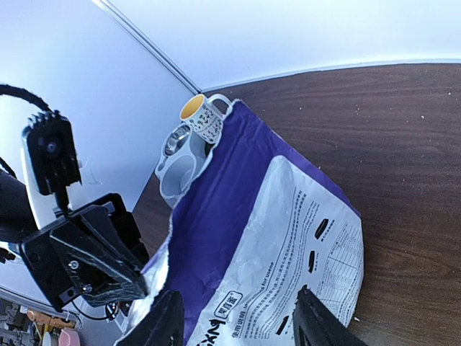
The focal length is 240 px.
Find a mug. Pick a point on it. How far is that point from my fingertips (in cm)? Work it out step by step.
Where the fingertips would meet: at (238, 302), depth ≈ 9.2 cm
Mug: at (200, 114), depth ≈ 59.7 cm
Ahead = object depth − fingertip depth = 59.7 − 9.2 = 50.5 cm
Right of the fingertips ≈ -8.6 cm
Down from the fingertips ≈ -19.5 cm
Straight-line distance = √(ahead² + right² + down²) = √(50.5² + (-8.6)² + (-19.5)²) = 54.8 cm
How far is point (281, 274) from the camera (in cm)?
14.9
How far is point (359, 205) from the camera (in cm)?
35.6
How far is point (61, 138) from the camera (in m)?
0.133
